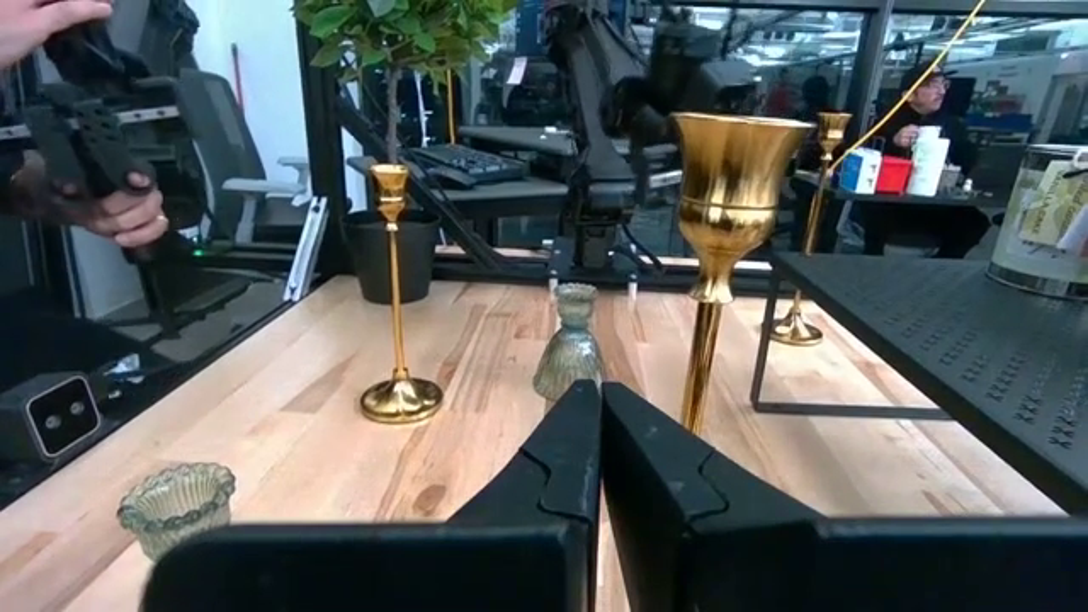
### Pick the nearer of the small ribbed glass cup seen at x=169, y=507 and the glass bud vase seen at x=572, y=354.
the small ribbed glass cup

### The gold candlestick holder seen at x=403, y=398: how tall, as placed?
It's 19.0 centimetres tall.

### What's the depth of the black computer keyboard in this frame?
The depth is 121.2 centimetres.

